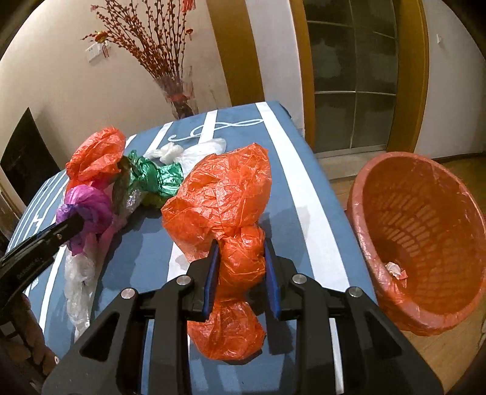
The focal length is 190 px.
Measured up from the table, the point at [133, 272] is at 0.000 m.
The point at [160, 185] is 0.032 m above the table.
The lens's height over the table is 0.150 m.
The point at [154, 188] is 0.033 m above the table.
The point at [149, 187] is 0.038 m above the table.
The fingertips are 0.034 m off the table.
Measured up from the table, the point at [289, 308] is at 0.072 m.
